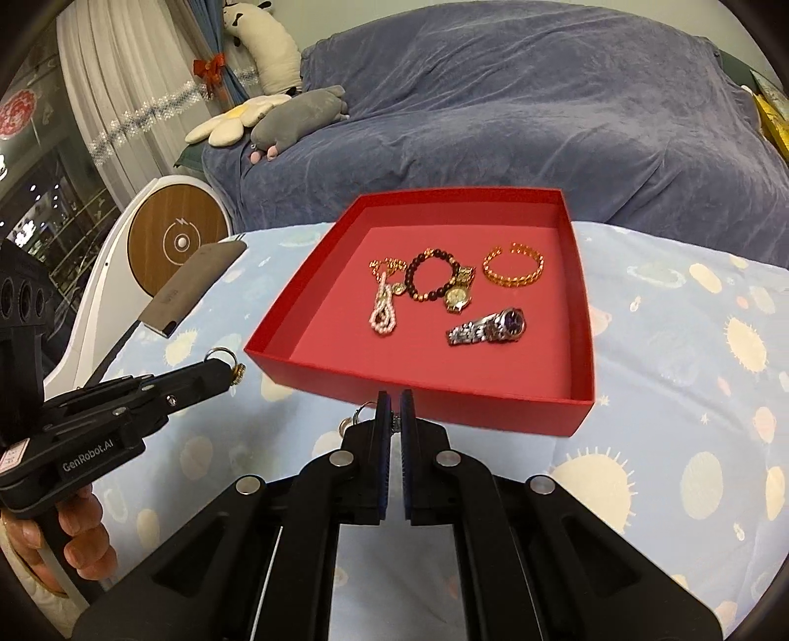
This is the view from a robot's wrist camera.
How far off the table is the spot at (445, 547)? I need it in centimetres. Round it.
0 cm.

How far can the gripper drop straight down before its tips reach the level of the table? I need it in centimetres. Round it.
7 cm.

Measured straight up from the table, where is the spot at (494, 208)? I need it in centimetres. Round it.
2 cm.

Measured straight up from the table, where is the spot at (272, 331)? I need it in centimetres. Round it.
3 cm.

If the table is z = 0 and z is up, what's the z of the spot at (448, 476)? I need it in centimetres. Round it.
11 cm.

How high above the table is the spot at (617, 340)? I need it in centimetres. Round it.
0 cm.

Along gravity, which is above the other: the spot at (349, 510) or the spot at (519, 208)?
The spot at (349, 510).

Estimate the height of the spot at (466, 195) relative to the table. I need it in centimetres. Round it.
4 cm.

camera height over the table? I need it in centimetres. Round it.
19 cm.

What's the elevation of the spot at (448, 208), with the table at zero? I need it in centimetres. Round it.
2 cm.

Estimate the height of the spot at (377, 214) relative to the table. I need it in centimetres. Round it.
2 cm.

